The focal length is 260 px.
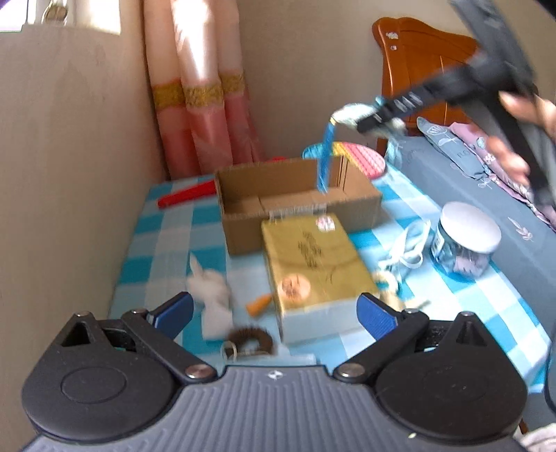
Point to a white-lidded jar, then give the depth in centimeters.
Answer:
(463, 240), 25.8 centimeters

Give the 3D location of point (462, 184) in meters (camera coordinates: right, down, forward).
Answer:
(0.664, -0.175, 0.725)

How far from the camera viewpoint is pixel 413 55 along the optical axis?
87.8cm

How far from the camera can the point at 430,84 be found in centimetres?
19.1

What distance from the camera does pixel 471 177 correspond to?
75.8 cm

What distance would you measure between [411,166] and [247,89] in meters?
0.782

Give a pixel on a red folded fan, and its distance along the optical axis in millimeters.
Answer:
[188, 198], 468 millimeters

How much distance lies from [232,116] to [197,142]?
0.410 feet

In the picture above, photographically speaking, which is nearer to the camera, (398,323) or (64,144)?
(398,323)

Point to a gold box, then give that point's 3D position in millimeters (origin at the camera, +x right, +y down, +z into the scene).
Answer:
(312, 264), at (37, 30, 249)

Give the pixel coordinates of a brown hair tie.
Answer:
(252, 339)

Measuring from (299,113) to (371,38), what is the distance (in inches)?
21.62

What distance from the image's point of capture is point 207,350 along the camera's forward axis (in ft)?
0.796

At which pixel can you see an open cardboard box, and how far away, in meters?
(295, 198), 0.449 meters

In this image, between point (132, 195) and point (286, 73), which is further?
point (286, 73)

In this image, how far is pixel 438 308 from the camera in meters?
0.259

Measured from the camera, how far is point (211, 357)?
236 millimetres

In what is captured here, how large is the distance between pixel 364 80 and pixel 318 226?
1.134m

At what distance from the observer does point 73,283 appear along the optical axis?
21.4cm

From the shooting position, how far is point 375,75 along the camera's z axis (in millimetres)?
1039

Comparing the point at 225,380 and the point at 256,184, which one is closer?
the point at 225,380

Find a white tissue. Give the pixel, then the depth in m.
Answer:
(212,295), 0.266 m

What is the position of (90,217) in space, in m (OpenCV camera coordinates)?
(-0.235, -0.020, 0.270)
